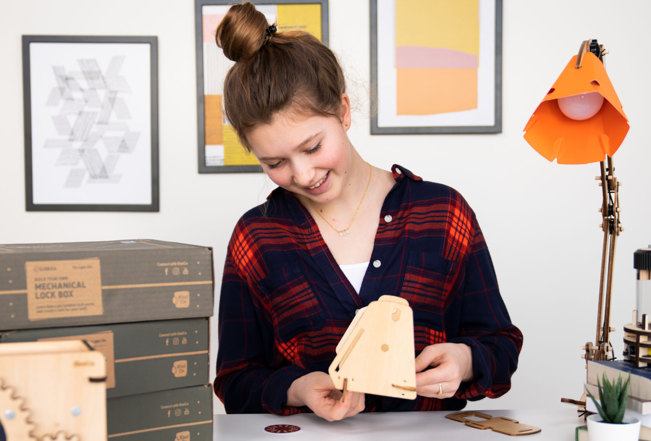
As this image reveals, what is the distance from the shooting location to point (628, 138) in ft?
6.69

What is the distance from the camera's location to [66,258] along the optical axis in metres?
0.78

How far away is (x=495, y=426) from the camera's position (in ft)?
3.14

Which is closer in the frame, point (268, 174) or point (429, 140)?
point (268, 174)

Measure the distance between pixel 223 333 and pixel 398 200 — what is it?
1.72 feet

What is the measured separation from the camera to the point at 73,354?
597mm

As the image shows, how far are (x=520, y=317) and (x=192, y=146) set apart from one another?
1.37 m

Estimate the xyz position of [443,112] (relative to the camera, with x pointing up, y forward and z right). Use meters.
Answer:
(0.39, 2.03, 0.43)

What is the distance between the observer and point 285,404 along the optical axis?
111 cm

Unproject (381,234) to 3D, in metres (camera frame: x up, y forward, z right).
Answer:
(-0.03, 1.28, 0.13)

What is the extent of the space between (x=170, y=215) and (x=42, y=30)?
2.66ft

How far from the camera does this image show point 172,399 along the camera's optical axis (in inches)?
33.7

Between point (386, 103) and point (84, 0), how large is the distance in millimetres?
1156

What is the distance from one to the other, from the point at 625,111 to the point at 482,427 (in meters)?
1.56

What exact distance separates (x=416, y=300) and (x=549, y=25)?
132 cm

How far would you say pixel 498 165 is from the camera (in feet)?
6.73

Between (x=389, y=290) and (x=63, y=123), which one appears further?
(x=63, y=123)

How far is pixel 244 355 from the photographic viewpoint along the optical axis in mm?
1294

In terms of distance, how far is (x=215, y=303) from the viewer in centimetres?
217

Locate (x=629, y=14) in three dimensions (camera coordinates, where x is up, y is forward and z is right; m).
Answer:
(0.75, 2.02, 1.10)

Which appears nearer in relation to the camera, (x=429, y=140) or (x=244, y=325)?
(x=244, y=325)

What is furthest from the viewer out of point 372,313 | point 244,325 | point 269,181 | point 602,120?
point 269,181

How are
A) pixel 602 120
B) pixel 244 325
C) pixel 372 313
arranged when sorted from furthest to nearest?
pixel 244 325
pixel 602 120
pixel 372 313
